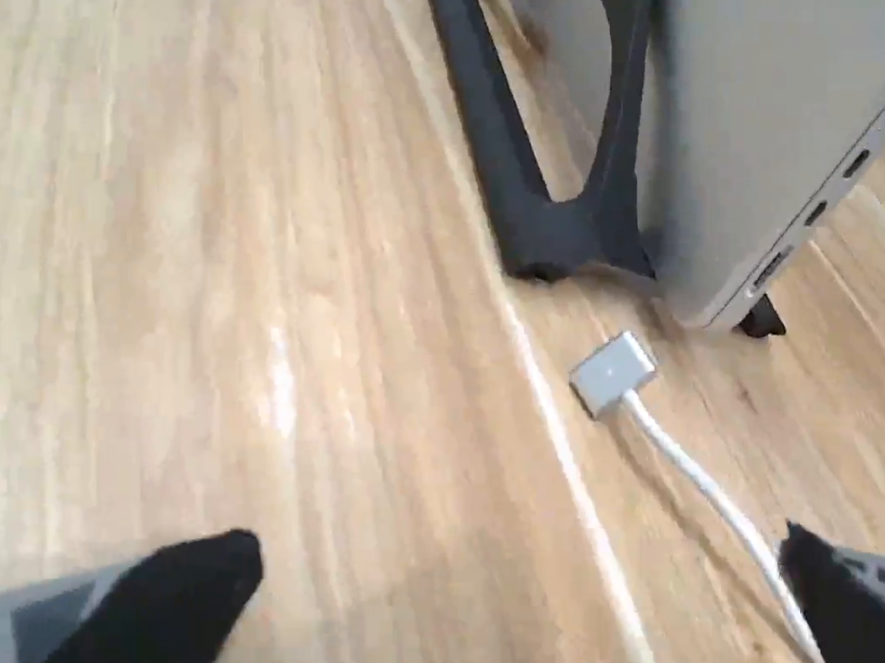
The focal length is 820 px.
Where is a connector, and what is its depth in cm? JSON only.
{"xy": [622, 361], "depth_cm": 19.3}
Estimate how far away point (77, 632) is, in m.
0.07
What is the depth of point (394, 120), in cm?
24.6
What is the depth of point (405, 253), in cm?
20.4
